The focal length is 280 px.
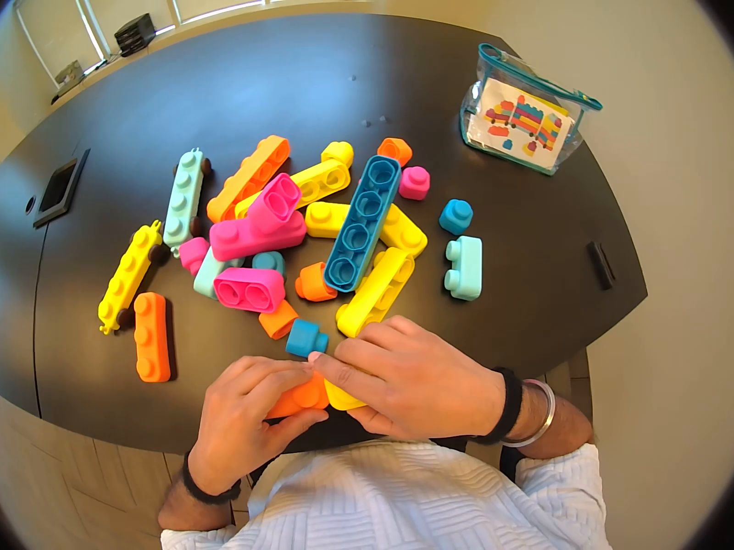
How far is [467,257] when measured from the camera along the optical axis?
38.2 cm

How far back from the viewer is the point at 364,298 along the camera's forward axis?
0.352 m

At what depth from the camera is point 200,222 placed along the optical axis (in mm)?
390

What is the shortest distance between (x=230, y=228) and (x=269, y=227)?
61mm

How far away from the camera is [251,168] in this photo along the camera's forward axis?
391 millimetres

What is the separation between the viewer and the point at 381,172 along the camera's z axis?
0.375 metres

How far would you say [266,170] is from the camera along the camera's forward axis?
413 millimetres

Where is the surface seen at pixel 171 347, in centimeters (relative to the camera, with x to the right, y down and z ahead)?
(-29.3, 11.3, 34.2)

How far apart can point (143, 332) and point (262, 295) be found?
203 millimetres

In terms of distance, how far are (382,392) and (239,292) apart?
212mm

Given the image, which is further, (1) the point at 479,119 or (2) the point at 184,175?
(1) the point at 479,119

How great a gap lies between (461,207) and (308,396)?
336 millimetres

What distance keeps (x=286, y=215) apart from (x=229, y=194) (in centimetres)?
13.2

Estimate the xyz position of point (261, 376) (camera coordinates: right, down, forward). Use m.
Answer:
(-0.089, 0.087, 0.219)

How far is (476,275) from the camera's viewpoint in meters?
0.374

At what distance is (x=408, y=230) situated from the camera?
1.271ft

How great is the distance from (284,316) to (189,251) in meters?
0.171

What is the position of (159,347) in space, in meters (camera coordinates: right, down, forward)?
(-0.293, 0.107, 0.314)

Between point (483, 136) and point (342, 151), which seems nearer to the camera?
point (342, 151)

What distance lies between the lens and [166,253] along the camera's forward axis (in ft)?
1.219

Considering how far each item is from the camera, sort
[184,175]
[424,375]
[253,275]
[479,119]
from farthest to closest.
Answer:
1. [479,119]
2. [184,175]
3. [253,275]
4. [424,375]

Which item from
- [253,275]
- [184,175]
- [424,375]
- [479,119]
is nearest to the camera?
[424,375]
